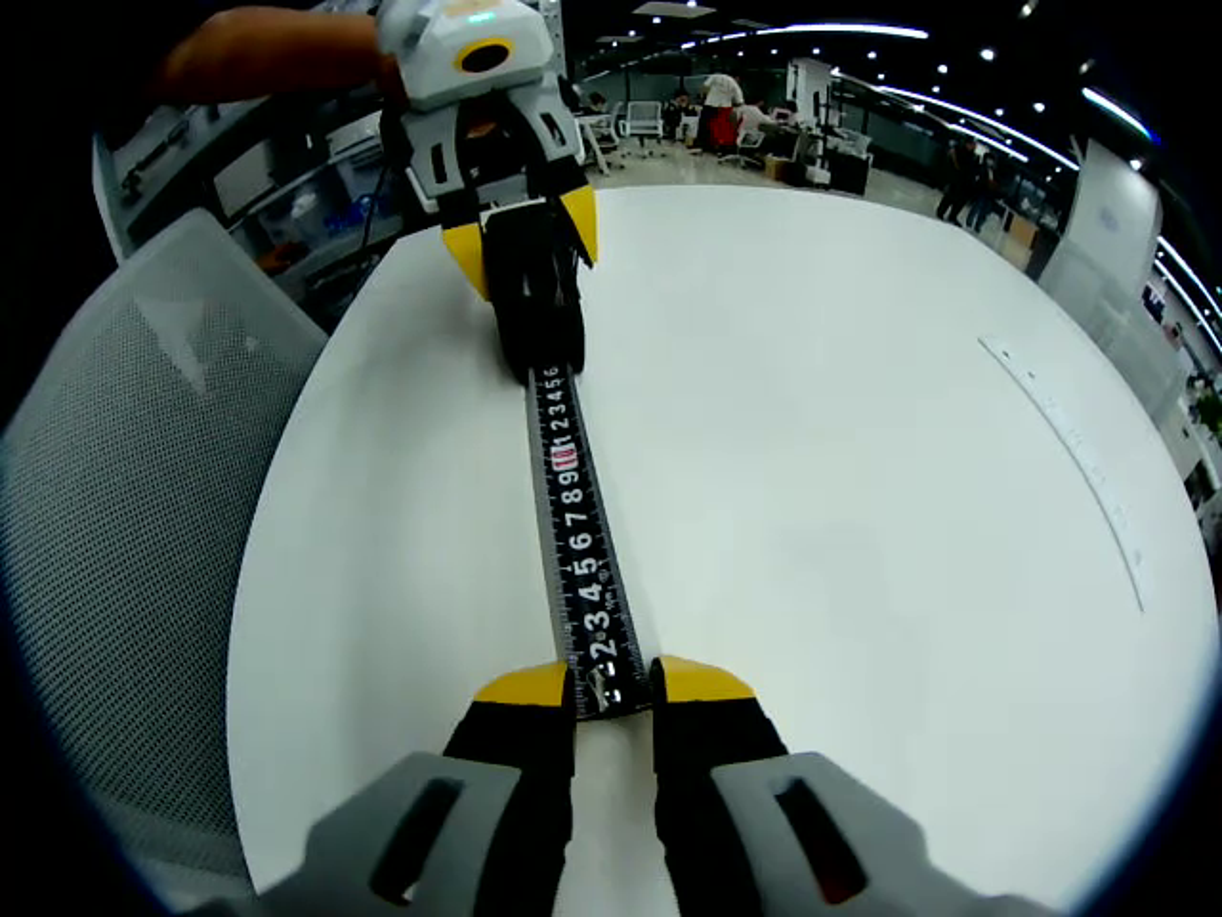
**Question:** Can I get the width of the tape measure?
**Answer:** 2.5 centimetres

**Question:** the depth at the tape measure?
**Answer:** 12.4 centimetres

